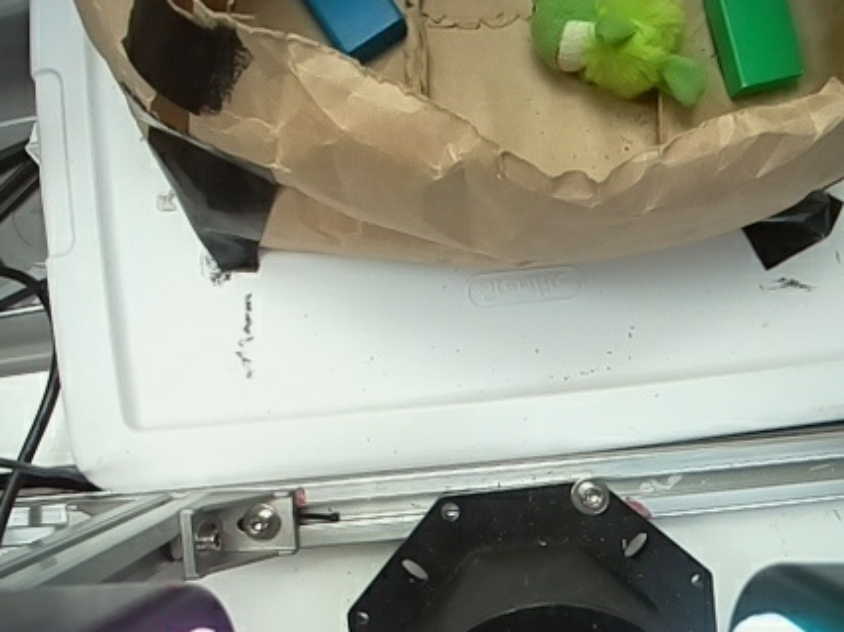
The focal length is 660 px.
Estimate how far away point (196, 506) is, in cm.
28.9
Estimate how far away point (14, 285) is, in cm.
36.6
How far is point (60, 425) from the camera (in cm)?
32.1
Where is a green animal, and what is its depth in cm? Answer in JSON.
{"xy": [613, 34], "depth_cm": 25.4}
